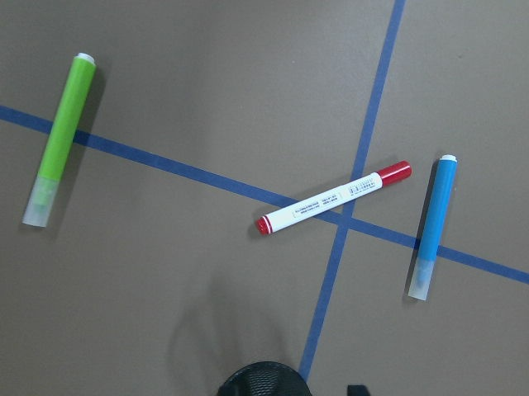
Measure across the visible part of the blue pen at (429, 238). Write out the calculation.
Real size ≈ 13.1 cm
Edge pixels: (416, 297), (449, 155)
Size in the image = √((449 − 416)² + (297 − 155)²) = 146 px
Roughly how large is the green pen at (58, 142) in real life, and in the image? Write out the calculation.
Real size ≈ 13.2 cm
Edge pixels: (33, 224), (87, 54)
Size in the image = √((87 − 33)² + (224 − 54)²) = 178 px
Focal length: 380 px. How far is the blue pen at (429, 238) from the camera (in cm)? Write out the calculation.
Depth = focal length × real size / size in the image = 380 × 13.1 / 146 = 34.1 cm
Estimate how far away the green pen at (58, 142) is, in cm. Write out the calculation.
Depth = focal length × real size / size in the image = 380 × 13.2 / 178 = 28.2 cm
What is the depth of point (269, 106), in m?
0.33
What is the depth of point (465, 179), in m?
0.36
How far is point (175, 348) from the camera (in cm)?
30.0
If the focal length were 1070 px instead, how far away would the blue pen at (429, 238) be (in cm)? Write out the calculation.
Depth = focal length × real size / size in the image = 1070 × 13.1 / 146 = 96.0 cm
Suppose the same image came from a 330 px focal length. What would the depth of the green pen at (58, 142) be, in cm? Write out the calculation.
Depth = focal length × real size / size in the image = 330 × 13.2 / 178 = 24.5 cm
